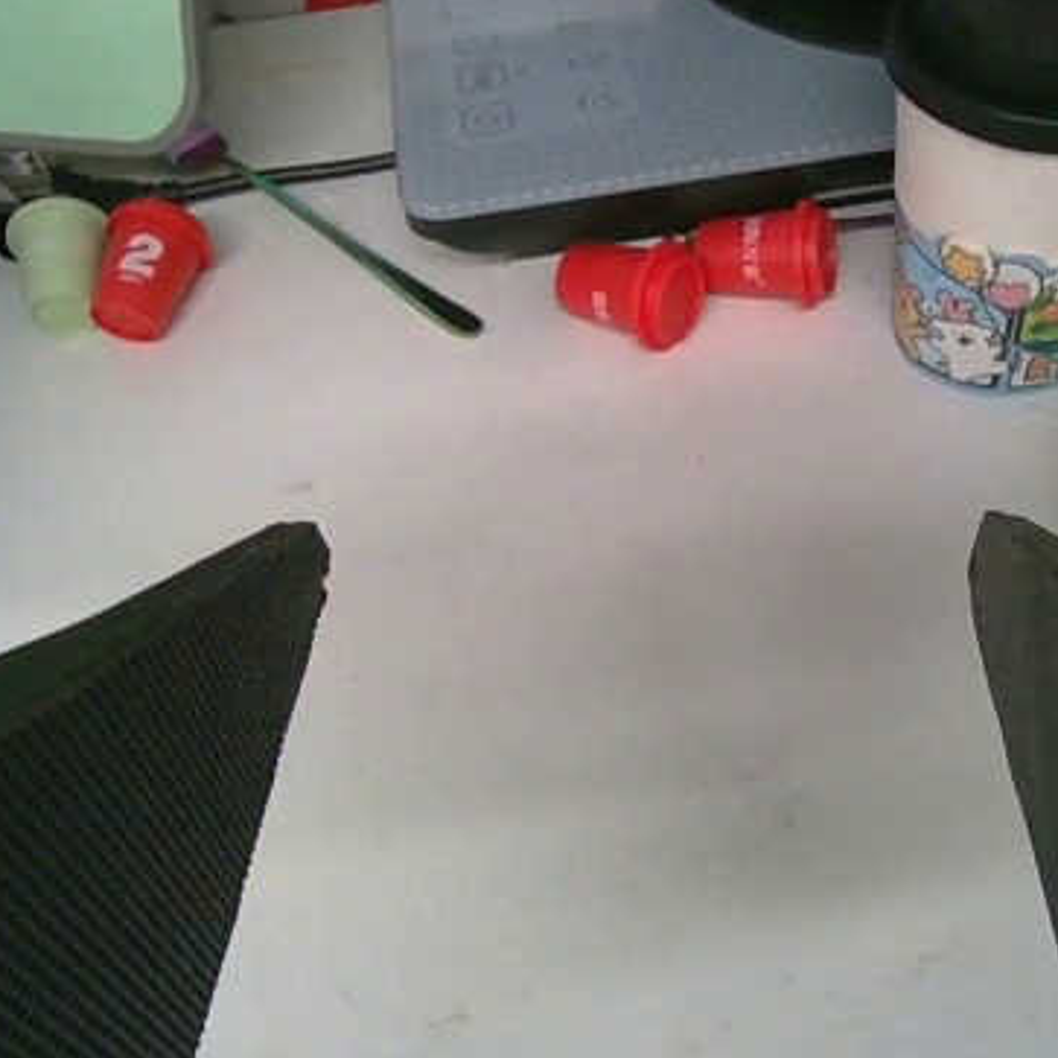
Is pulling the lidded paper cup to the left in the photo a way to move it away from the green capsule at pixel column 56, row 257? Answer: no
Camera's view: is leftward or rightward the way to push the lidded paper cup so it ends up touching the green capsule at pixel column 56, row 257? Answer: leftward
